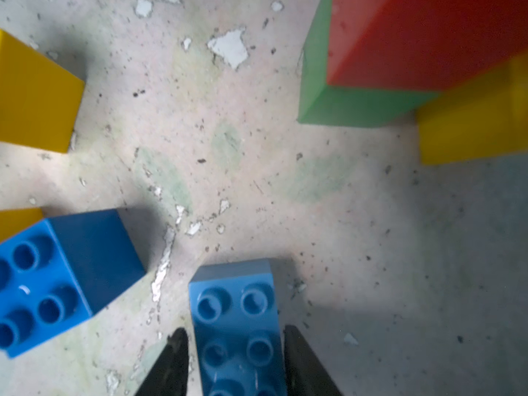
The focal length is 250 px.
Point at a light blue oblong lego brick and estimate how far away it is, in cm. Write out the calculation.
Position in the image: (236, 312)
Endpoints: (196, 344), (281, 332)
Span in the image = √((281 − 196)² + (344 − 332)²) = 86 px
True span ≈ 3.0 cm
Distance from the camera = focal length × true span / span in the image = 250 × 3.0 / 86 = 8.7 cm
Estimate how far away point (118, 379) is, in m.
0.114
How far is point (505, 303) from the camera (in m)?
0.102
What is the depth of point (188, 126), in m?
0.109
